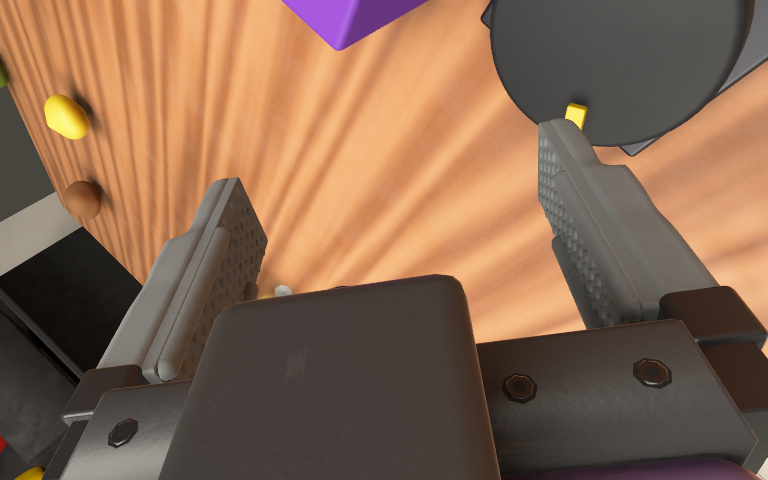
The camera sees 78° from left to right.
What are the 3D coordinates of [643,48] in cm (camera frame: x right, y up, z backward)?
(9.8, 7.2, -17.9)

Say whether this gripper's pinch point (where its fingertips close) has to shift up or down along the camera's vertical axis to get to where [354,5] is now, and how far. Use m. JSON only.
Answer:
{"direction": "up", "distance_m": 0.083}

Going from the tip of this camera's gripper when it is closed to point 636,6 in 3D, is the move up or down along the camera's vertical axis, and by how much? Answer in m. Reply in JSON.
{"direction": "up", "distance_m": 0.067}

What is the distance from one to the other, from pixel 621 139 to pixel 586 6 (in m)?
0.06

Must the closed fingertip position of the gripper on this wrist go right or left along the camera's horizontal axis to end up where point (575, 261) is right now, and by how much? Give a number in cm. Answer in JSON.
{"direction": "right", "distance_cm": 4.7}

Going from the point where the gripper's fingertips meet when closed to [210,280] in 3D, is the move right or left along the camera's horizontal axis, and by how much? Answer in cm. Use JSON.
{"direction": "left", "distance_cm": 4.6}

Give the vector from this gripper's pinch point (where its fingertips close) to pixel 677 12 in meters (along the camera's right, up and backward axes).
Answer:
(0.101, 0.062, -0.009)

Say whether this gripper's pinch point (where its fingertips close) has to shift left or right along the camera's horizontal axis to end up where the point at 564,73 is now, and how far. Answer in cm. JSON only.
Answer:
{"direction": "right", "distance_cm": 7.5}

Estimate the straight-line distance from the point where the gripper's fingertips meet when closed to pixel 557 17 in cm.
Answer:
10.5

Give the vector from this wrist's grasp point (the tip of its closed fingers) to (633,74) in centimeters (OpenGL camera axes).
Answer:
(9.6, 4.8, -3.0)

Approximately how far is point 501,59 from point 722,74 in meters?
0.09

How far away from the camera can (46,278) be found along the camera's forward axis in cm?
178.4

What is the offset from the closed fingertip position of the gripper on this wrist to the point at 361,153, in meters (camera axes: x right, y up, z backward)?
(-0.022, 0.059, -0.262)

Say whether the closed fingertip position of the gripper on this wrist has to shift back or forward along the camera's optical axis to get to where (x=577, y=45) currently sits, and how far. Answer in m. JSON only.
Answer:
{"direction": "forward", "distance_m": 0.036}

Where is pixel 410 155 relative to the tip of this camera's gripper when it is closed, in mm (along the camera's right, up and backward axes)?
(19, 50, -226)

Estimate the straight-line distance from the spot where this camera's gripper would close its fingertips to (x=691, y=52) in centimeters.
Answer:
12.0

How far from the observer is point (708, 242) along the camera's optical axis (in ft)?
0.90

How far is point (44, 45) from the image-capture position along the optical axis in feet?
2.40

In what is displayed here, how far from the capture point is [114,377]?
0.310 feet

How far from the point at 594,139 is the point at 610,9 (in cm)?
5.5
